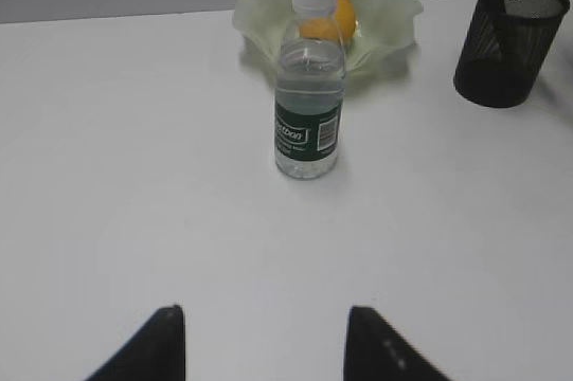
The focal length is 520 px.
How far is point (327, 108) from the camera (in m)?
0.422
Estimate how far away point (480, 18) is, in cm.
50.4
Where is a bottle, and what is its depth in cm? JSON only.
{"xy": [311, 59], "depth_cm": 40.0}
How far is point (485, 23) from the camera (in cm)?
49.8
